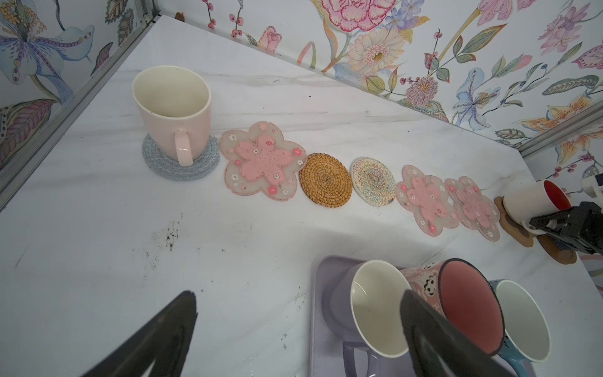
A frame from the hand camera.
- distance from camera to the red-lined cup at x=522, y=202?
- 486 mm
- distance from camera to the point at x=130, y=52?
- 390 mm
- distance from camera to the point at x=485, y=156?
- 628 mm
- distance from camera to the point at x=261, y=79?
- 469 mm
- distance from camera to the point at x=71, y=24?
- 340 mm
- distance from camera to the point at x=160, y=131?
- 246 mm
